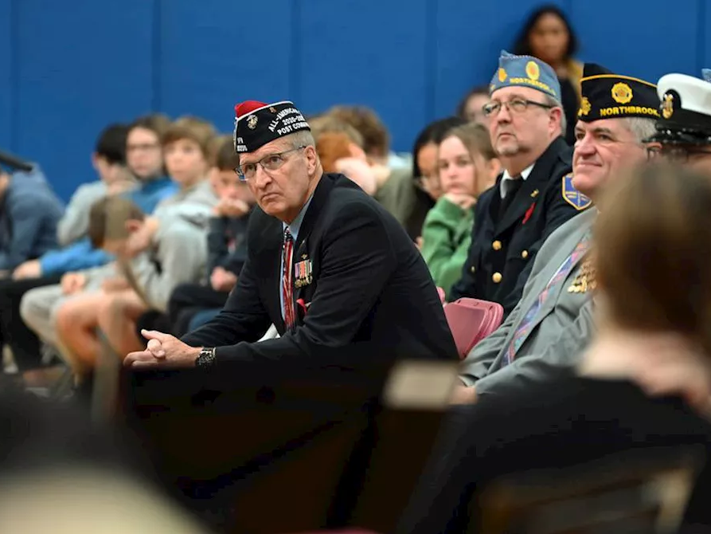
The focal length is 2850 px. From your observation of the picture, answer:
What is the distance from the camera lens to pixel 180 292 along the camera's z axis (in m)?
14.1

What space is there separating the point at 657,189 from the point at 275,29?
16.0 meters

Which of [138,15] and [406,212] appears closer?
[406,212]

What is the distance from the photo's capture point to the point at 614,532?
11.0ft

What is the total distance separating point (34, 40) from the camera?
20.7 metres

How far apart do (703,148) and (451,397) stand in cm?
216

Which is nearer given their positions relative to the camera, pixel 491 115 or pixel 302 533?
pixel 302 533

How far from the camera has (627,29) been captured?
1897 centimetres

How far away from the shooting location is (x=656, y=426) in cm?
383

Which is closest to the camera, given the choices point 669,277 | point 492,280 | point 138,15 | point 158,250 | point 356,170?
point 669,277

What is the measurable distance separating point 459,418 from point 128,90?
1679 centimetres

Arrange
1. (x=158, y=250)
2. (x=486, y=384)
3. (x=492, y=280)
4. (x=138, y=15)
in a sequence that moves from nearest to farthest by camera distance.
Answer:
1. (x=486, y=384)
2. (x=492, y=280)
3. (x=158, y=250)
4. (x=138, y=15)

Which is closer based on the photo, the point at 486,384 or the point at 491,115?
the point at 486,384

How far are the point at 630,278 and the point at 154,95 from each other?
1666 centimetres

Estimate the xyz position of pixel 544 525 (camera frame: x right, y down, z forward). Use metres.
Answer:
(0.23, 0.31, 3.40)

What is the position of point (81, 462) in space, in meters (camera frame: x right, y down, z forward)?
(-0.20, 0.14, 2.04)

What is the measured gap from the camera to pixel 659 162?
432cm

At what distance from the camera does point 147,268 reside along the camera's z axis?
14.8 m

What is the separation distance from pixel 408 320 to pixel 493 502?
13.2 ft

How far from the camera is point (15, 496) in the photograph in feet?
6.57

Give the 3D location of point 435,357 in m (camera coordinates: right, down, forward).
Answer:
(0.21, 0.23, 7.37)

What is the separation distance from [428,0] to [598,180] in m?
12.0

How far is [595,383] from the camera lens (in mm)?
3923
